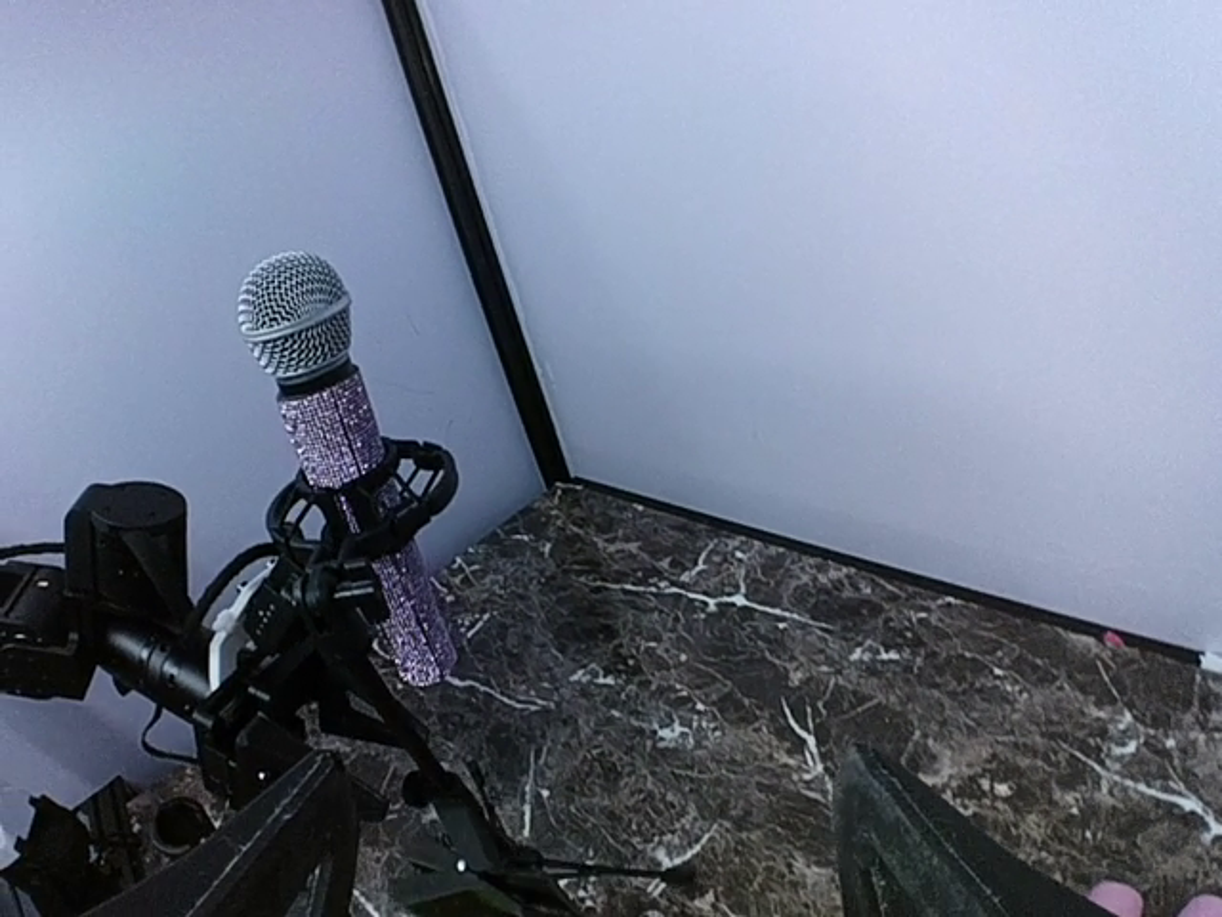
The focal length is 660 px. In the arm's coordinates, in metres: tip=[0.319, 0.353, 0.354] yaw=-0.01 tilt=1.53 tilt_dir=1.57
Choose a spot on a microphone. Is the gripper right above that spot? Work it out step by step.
Microphone: at (294, 300)
Where the gripper would land: below the image
Gap right in the image: about -0.107 m
Gap up in the image: about 0.177 m
Image right, in the arm's axes = (cos(yaw), sin(yaw)) = (cos(-0.01), sin(-0.01)) = (1.000, -0.010)
Image up, in the arm's axes = (-sin(yaw), cos(yaw)) = (0.010, 1.000)
Move = gap right * image right + gap up * image up = -0.107 * (1.000, -0.010) + 0.177 * (0.010, 1.000) = (-0.105, 0.178) m
Target = tip + move = (0.319, 0.353) + (-0.105, 0.178) = (0.214, 0.531) m
Distance to move = sqrt((-0.105)^2 + 0.178^2) = 0.207 m
Lined up (within 0.02 m)? 0.207 >= 0.02, so no
